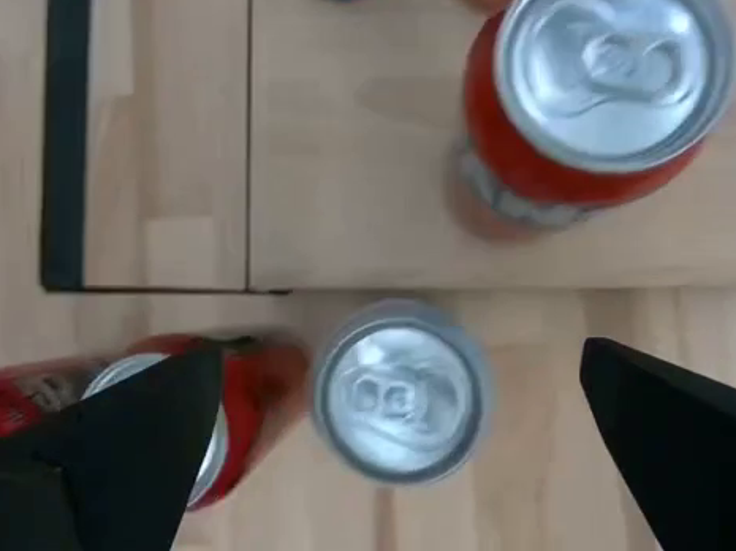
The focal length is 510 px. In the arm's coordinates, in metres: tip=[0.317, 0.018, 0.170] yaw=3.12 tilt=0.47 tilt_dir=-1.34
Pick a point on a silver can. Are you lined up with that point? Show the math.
Silver can: at (401, 388)
Going straight down, the gripper lands at: (414, 343)
Offset right in the image ≈ -0.005 m
Offset up in the image ≈ -0.014 m
Image right, in the arm's axes = (cos(yaw), sin(yaw)) = (cos(3.12), sin(3.12)) = (-1.000, 0.022)
Image up, in the arm's axes = (-sin(yaw), cos(yaw)) = (-0.022, -1.000)
Move = offset right × image right + offset up × image up = -0.005 × (-1.000, 0.022) + (-0.014) × (-0.022, -1.000) = (0.005, 0.014) m
New position = tip + move = (0.317, 0.018) + (0.005, 0.014) = (0.322, 0.032) m
Length of the move = √(0.005² + 0.014²) = 0.015 m
Lined up (within 0.02 m)? 0.015 < 0.02, so yes
